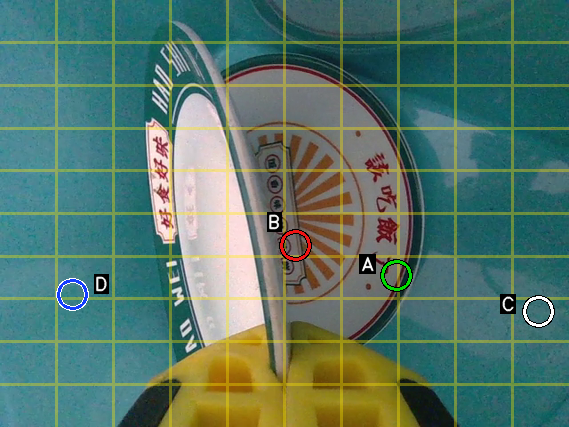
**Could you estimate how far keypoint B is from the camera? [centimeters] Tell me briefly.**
20.9 cm.

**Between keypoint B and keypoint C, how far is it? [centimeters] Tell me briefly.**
They're about 12.6 cm apart.

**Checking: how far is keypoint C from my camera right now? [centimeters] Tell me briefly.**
Depth: 16.4 cm.

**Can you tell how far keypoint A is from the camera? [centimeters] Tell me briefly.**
The camera is 17.6 cm from keypoint A.

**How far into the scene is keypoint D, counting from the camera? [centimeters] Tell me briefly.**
About 21.5 cm.

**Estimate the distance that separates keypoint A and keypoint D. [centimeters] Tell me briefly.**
About 19.5 cm.

